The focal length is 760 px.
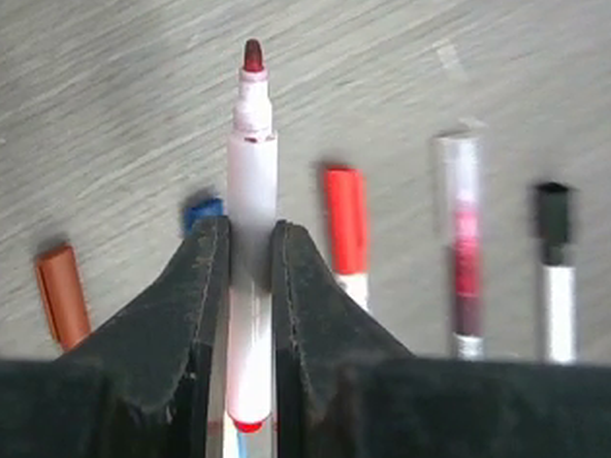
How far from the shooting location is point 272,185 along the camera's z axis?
13.8cm

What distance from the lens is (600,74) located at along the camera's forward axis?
1.011 feet

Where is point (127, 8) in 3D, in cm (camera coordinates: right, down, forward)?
(-5.9, -7.3, 24.4)

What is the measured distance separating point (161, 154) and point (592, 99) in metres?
0.175

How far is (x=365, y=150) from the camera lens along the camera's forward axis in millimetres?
287

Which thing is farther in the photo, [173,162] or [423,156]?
[423,156]

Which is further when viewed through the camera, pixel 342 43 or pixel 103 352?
pixel 342 43

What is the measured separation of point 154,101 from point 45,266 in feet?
0.220

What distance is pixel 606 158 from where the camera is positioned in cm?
32.2

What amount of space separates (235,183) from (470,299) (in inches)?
7.74

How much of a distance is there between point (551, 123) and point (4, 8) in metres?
0.211

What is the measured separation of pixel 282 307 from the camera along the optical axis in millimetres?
103

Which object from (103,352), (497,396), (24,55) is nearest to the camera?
(497,396)

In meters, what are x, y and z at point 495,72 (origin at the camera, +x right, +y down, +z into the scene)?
(0.073, -0.060, 0.293)

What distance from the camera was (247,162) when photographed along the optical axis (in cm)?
13.3

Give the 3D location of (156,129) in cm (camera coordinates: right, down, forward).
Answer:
(-5.2, -3.5, 26.0)

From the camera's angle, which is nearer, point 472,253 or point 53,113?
point 53,113

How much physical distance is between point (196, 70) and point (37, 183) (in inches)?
2.62

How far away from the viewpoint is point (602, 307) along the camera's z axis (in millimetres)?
346

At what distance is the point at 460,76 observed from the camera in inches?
11.38

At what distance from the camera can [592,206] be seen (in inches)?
12.89

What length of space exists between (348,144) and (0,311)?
0.138 metres

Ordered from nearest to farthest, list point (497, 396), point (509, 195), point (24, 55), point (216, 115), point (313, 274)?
point (497, 396) < point (313, 274) < point (24, 55) < point (216, 115) < point (509, 195)
